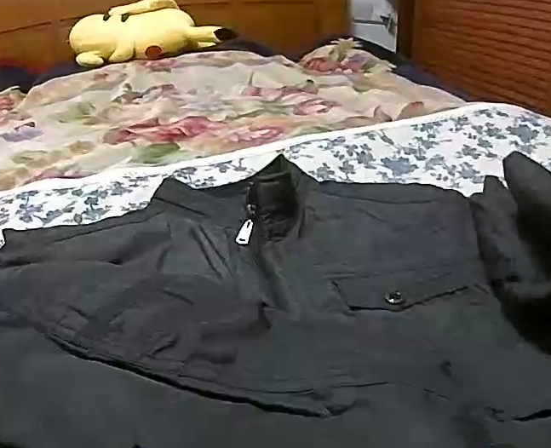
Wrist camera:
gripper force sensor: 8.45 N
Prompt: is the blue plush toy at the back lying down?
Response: it's lying down, but it's yellow, not blue

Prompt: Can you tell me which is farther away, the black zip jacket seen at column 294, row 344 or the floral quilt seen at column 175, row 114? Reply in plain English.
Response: Checking the black zip jacket seen at column 294, row 344 against the floral quilt seen at column 175, row 114, the farther from the camera turns out to be the floral quilt.

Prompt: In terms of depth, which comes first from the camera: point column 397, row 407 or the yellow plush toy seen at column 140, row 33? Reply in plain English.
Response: Of point column 397, row 407 and the yellow plush toy seen at column 140, row 33, the one in front from the camera's view is point column 397, row 407.

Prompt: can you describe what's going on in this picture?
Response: a dark zip-up jacket is laid out on a bed with flowery bedding. there's a plush toy further back, and some wooden furniture behind the bed and off to the right.

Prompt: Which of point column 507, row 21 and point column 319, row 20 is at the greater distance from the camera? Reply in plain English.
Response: Looking at point column 507, row 21 and point column 319, row 20, the one further back is point column 319, row 20.

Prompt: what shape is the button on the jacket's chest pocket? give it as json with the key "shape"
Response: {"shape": "round"}

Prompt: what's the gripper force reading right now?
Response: 8.45 N

